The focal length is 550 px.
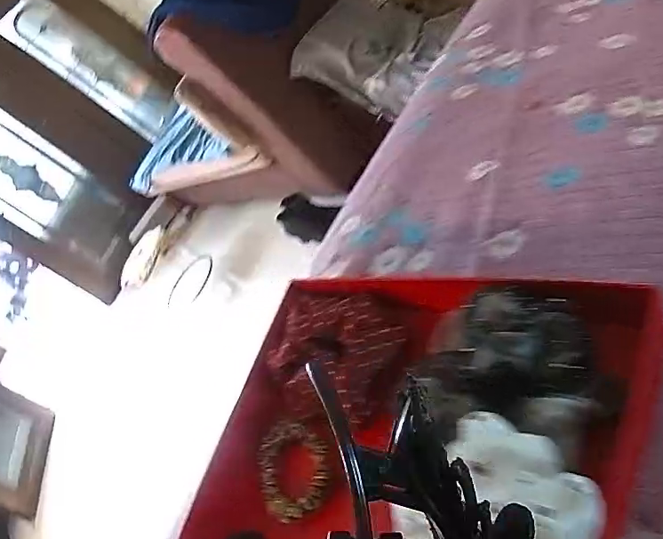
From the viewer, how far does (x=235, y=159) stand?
212.8 cm

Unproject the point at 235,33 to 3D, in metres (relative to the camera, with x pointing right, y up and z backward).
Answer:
(-0.305, 0.779, -1.638)

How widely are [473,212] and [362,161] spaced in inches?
68.06

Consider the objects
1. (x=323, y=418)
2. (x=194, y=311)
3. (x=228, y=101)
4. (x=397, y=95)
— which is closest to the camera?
(x=323, y=418)

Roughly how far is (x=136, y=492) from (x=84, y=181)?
217.9cm

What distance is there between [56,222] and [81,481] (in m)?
1.689

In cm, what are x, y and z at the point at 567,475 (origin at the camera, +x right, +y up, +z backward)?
(8.0, -6.6, -16.1)

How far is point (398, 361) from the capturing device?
0.977ft

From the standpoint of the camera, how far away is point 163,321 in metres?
2.643

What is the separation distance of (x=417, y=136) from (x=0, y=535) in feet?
11.320

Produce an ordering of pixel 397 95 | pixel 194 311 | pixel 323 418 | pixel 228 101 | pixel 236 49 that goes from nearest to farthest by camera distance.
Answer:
pixel 323 418
pixel 397 95
pixel 236 49
pixel 228 101
pixel 194 311

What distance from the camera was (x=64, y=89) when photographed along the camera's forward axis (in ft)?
10.354

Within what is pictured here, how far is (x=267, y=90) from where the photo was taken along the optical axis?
1.764 metres

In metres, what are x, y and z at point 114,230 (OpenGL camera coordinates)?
(-1.436, 0.312, -3.454)

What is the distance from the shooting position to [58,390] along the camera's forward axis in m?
3.289

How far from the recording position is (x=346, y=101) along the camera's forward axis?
1789mm

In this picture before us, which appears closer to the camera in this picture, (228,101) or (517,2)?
(517,2)

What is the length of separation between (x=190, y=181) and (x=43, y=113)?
1.409m

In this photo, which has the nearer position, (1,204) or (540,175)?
(540,175)

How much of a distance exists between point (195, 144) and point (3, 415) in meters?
1.991

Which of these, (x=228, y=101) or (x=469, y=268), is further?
(x=228, y=101)

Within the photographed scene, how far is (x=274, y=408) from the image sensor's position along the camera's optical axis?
1.123ft

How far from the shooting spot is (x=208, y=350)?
7.080ft
